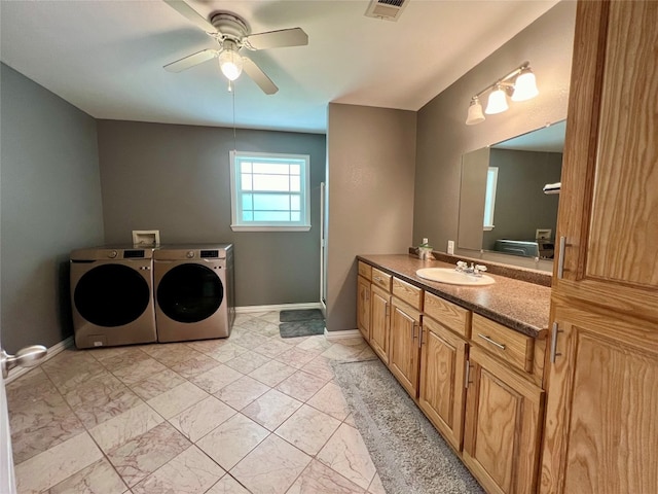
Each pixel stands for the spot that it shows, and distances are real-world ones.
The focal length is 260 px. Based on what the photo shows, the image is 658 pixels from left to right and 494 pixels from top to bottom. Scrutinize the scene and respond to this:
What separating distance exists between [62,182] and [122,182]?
2.16 feet

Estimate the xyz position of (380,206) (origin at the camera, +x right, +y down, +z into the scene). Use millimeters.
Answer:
(554, -433, 2816)

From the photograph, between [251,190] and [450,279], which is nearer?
[450,279]

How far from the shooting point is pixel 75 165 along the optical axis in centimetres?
275

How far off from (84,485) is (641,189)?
239cm

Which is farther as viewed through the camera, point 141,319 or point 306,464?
point 141,319

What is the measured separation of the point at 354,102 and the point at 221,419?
2.86 meters

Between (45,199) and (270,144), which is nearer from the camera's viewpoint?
(45,199)

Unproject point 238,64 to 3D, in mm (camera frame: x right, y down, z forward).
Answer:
(-554, -1112, 1608)

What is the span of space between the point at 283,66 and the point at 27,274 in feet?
8.91

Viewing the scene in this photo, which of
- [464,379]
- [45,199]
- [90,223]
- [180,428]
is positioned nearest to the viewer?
[464,379]

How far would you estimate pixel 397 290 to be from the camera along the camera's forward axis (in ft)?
6.39

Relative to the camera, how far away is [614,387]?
2.27 feet

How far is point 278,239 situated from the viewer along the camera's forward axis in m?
3.64

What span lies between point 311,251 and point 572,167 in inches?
123

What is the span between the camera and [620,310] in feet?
2.22

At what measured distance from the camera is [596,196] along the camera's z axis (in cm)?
72

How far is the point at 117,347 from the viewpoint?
265cm

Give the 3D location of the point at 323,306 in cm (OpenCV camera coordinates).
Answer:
(-8, 81, 362)

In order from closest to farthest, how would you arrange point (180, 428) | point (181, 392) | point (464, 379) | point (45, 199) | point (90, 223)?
point (464, 379) → point (180, 428) → point (181, 392) → point (45, 199) → point (90, 223)

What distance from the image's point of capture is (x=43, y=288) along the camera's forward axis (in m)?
2.37

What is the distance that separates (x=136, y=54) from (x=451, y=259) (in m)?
2.87

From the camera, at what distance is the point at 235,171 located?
11.3ft
